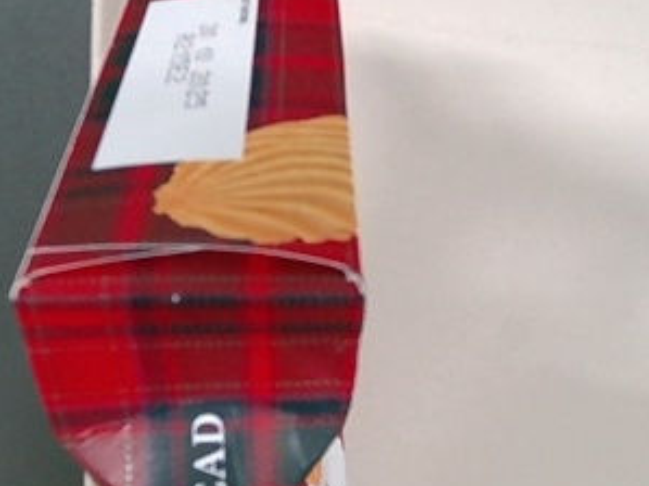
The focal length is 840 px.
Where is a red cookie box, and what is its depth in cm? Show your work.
Position in the image: (211, 259)
Edges: (17, 310), (361, 282)
Apparent span = √((361 − 17)² + (310 − 282)²) = 345 px
Physical span ≈ 4.3 cm
Depth = focal length × physical span ÷ apparent span = 840 × 4.3 ÷ 345 = 10.5 cm
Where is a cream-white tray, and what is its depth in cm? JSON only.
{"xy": [626, 218], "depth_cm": 29.0}
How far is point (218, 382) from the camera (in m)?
0.11
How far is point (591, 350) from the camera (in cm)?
30.4
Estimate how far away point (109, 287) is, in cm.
10.4
